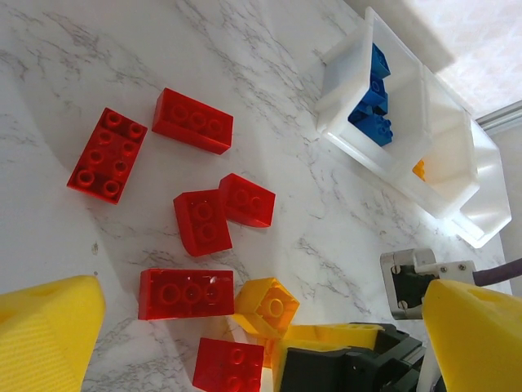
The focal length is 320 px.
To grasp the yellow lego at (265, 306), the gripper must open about four centimetres.
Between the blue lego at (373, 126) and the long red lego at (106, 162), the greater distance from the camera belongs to the blue lego.
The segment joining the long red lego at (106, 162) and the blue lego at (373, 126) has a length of thirty-two centimetres.
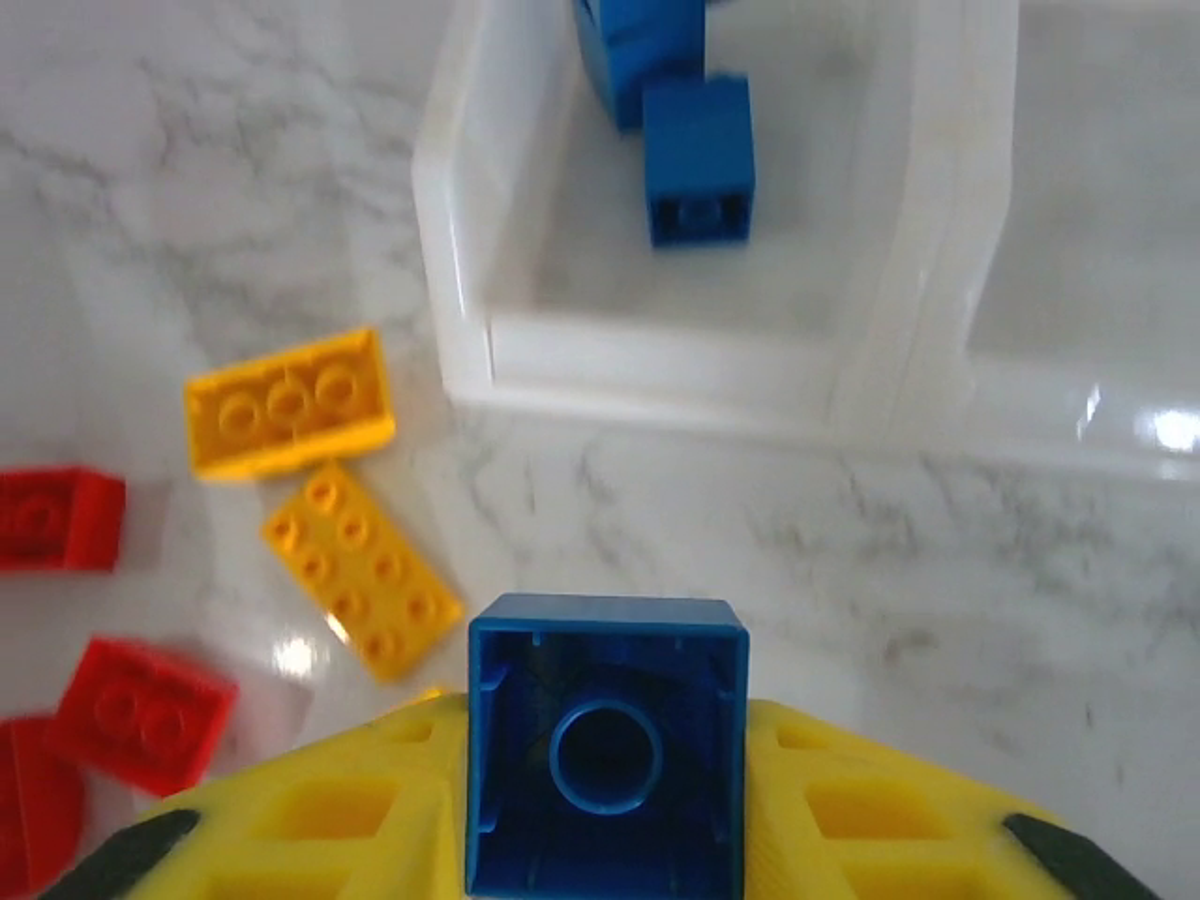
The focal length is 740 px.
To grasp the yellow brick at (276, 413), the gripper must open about four centimetres.
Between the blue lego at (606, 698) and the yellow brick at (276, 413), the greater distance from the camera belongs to the yellow brick.
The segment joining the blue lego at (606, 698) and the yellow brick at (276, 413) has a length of eighteen centimetres.
